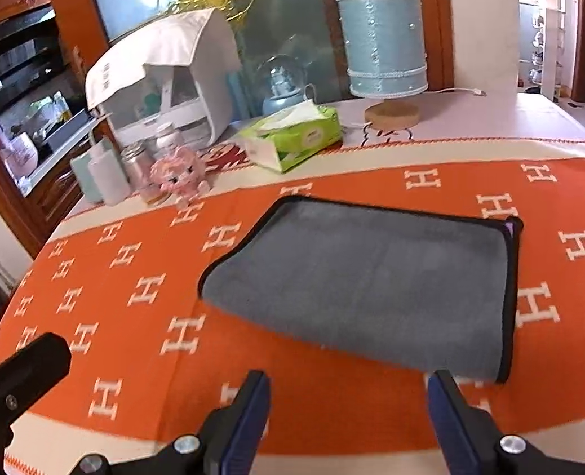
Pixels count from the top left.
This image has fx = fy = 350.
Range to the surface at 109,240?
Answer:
546 mm
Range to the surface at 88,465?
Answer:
66 mm
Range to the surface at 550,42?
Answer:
1892 mm
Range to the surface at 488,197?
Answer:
376 mm
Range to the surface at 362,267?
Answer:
329 mm
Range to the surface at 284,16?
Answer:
664 mm
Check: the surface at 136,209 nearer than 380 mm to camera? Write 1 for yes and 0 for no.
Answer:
0
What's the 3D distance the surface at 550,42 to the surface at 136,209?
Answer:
3089 mm
